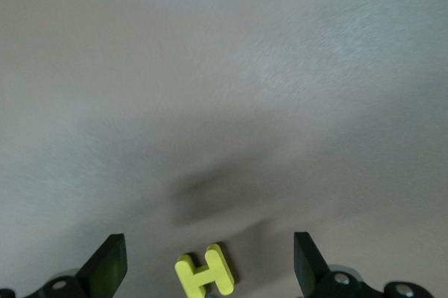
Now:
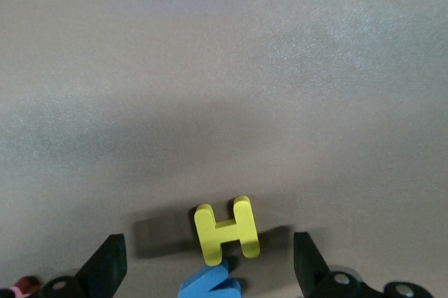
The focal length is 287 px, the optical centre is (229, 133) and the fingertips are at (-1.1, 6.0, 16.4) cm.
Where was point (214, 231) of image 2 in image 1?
[193, 277]
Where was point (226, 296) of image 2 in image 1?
out of view
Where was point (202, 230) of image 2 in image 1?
[182, 277]
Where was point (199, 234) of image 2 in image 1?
[181, 280]
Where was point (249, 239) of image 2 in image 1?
[222, 279]
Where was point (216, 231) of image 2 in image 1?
[194, 277]
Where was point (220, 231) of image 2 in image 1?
[197, 276]
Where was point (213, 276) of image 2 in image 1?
out of view
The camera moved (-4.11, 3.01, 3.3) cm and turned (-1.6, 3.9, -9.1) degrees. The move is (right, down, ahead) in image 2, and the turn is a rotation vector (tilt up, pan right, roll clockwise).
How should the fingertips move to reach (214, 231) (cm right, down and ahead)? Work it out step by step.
In image 1: (193, 277)
Lens distortion: small
With the camera's turn undone = (193, 277) rotated by (1.6, -3.9, 9.1) degrees = (152, 260)
Disparity in x = 152 - 214 = -62 px
Pixels from centre = 152 - 229 = -77 px
Depth = (focal length * move right - pixels from centre * move ahead) / disparity = (287 * (-4.11) - (-77) * 3.3) / (-62) = (-1179.57 - (-254.1)) / (-62) = -925.47 / (-62) = 14.9 cm
Right of the camera = (x - centre x) * depth / focal length = (214 - 229) * 14.9 / 287 = -0.8 cm
Down from the camera = (y - centre y) * depth / focal length = (231 - 133) * 14.9 / 287 = 5.1 cm
From the fingertips = (right, down, depth) - fingertips = (-0.8, 5.1, 14.9) - (-1.1, 6.0, 16.4) = (0.3, -0.9, -1.5) cm
Would the fingertips close on that exact spot? maybe
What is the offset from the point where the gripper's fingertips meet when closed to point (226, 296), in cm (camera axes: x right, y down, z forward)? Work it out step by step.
In image 1: out of view, so can't triangulate
Depth ≈ 15.2 cm
Right of the camera = (x - centre x) * depth / focal length = (226 - 229) * 15.2 / 287 = -0.2 cm
Down from the camera = (y - centre y) * depth / focal length = (296 - 133) * 15.2 / 287 = 8.6 cm
From the fingertips = (right, down, depth) - fingertips = (-0.2, 8.6, 15.2) - (-1.1, 6.0, 16.4) = (0.9, 2.6, -1.2) cm
Would the fingertips close on that exact spot? no
